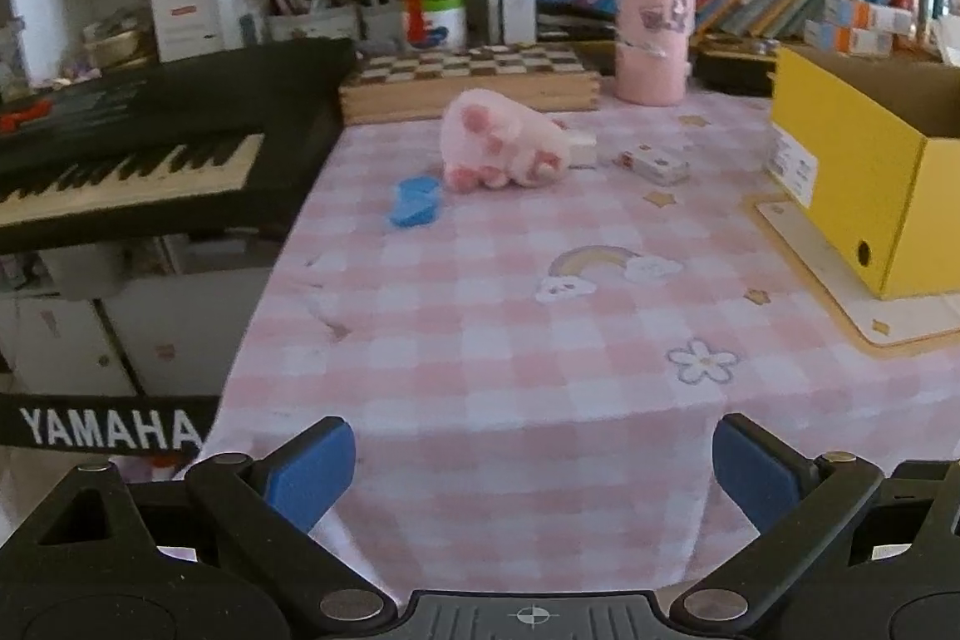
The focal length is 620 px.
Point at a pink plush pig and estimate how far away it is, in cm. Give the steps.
Position in the image: (494, 140)
Opposite edges: (441, 142), (566, 133)
Size in pixels = √((566 − 441)² + (142 − 133)²) = 125 px
Physical size ≈ 10.2 cm
Distance from the camera = focal length × physical size / size in pixels = 620 × 10.2 / 125 = 50.6 cm
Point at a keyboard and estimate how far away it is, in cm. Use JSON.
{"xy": [222, 140], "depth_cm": 58.9}
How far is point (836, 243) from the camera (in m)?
0.424
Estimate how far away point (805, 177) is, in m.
0.463
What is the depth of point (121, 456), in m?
0.813
